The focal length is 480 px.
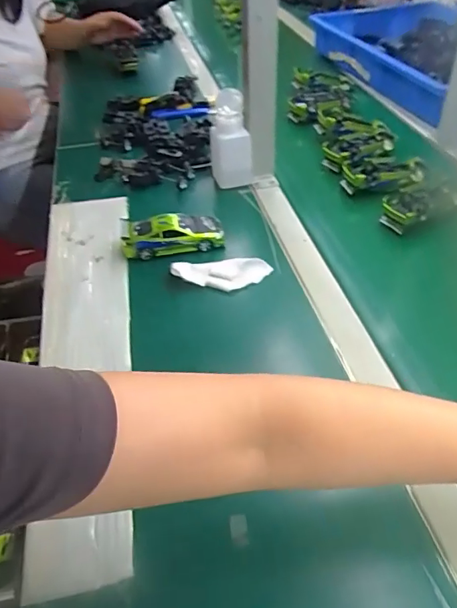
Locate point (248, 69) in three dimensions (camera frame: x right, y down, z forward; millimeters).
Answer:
(30, -343, 709)

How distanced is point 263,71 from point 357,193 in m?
0.228

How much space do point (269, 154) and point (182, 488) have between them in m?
0.691

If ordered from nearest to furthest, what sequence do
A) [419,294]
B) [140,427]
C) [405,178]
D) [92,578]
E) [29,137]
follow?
[140,427] < [92,578] < [405,178] < [419,294] < [29,137]

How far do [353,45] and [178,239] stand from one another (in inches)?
30.48

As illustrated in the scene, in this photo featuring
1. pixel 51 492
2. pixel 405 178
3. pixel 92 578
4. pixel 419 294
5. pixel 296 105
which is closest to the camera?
pixel 51 492

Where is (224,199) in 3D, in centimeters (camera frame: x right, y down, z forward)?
(-0.6, -16.3, 75.2)

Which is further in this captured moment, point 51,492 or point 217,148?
point 217,148

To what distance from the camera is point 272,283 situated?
0.579 metres

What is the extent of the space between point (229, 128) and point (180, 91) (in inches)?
13.27

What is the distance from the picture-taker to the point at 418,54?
3.178 ft

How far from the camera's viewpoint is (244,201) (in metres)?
0.737

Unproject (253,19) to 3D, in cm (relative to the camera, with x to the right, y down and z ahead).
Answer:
(3.2, -36.3, 61.9)

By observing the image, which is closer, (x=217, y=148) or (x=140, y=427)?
(x=140, y=427)

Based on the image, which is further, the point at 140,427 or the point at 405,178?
the point at 405,178

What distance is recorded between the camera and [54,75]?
1.369 meters

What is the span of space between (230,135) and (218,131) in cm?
2.1

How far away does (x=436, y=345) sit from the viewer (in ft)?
2.795

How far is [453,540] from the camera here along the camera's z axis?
353mm

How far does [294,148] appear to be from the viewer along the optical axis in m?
0.938

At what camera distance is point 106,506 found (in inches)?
10.65

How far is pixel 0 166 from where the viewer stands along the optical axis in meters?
1.124

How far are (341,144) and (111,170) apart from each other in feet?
1.246
